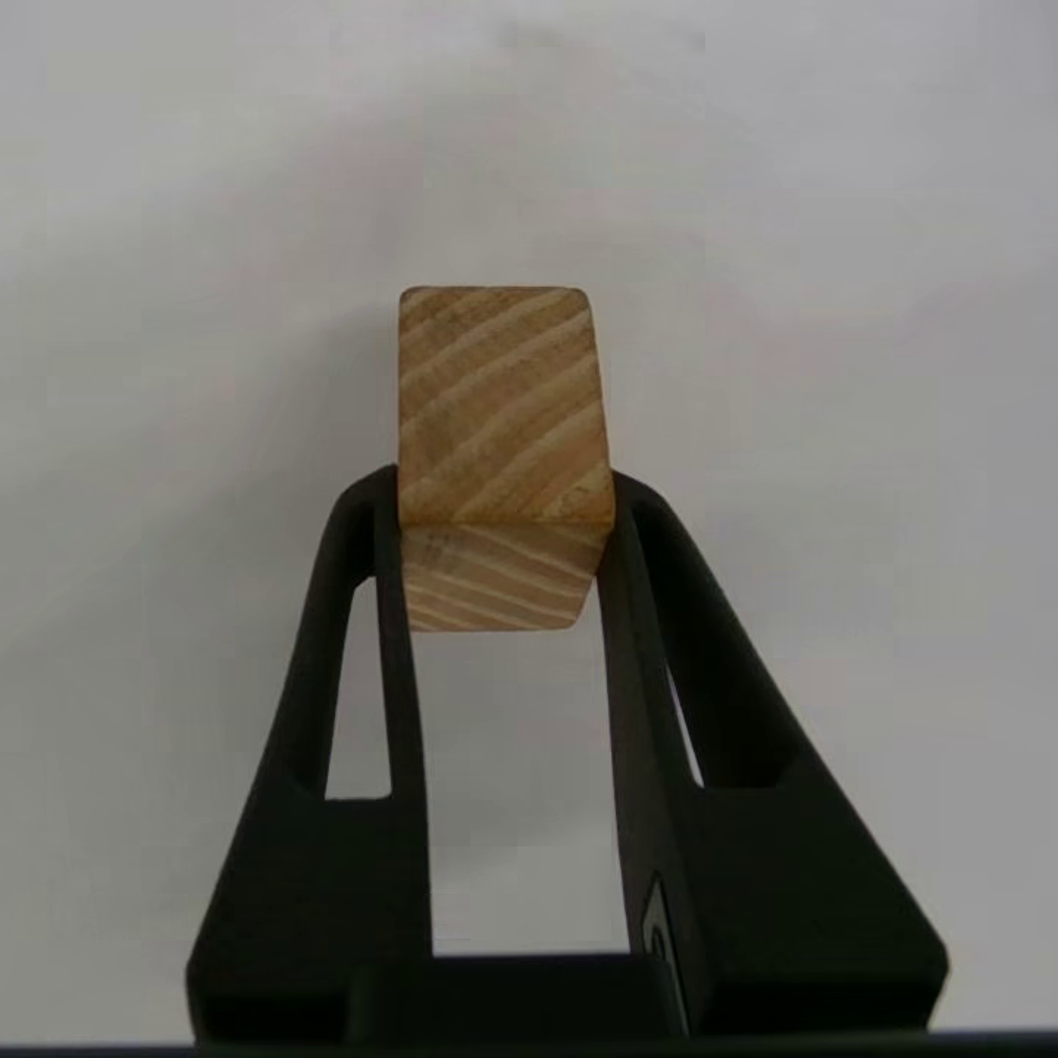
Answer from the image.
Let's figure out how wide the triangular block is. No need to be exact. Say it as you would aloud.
One inch
